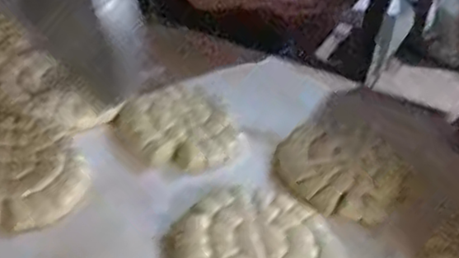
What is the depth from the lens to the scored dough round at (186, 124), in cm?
117.1
